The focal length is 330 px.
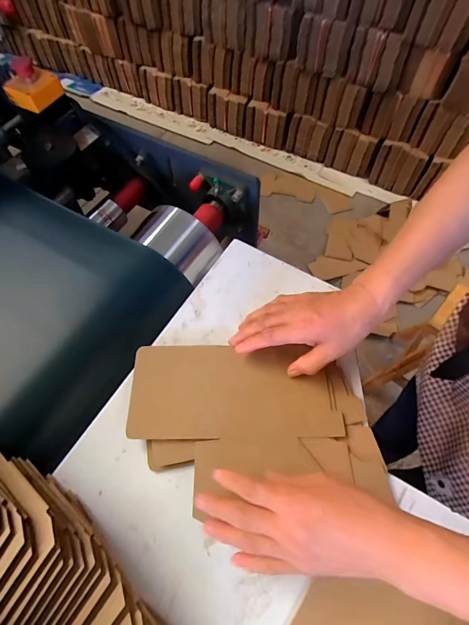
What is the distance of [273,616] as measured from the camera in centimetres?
31.0

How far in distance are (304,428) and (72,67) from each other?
2682mm

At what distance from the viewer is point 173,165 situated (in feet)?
2.144

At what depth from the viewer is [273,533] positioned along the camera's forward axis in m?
0.270

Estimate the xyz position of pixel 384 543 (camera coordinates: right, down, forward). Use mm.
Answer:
(108, 166, 237)

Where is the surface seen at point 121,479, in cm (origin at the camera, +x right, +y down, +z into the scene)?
(-12.6, 18.7, 36.8)

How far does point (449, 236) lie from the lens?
0.361 metres

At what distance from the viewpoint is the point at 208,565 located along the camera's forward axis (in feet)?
1.073

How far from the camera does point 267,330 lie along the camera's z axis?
38.5 cm

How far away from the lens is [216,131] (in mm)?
1934

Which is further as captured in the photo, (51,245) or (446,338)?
(446,338)

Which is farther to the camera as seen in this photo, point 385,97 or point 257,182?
point 385,97

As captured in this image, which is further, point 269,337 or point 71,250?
point 71,250

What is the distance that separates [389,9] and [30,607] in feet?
6.016

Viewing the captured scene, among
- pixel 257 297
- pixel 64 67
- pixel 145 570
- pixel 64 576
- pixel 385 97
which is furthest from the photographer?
pixel 64 67

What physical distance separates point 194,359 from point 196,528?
18.3 cm

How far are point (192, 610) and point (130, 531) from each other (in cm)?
9.5

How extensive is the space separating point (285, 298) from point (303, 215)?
1353 mm

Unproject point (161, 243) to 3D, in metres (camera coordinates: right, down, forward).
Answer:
(-0.116, -0.109, 0.532)

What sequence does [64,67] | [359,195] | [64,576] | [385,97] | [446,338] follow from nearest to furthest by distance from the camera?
[64,576] < [446,338] < [385,97] < [359,195] < [64,67]

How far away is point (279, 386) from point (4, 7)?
68.7cm

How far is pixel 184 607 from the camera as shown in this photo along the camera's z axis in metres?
0.317

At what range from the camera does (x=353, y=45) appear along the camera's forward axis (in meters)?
1.408
